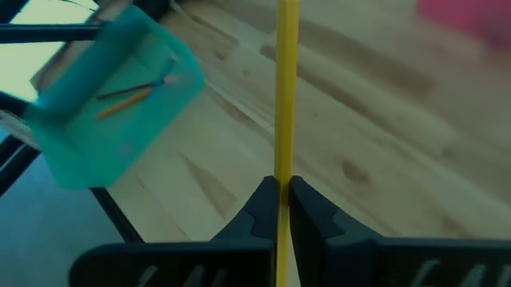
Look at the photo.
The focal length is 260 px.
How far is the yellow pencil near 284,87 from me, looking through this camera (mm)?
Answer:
96 mm
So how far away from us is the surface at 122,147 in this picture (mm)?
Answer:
372 mm
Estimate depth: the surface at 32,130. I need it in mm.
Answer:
397 mm
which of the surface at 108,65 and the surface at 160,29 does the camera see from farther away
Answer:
The surface at 108,65
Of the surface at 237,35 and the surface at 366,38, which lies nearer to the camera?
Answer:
The surface at 366,38
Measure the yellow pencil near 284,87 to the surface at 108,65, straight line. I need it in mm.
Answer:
476 mm
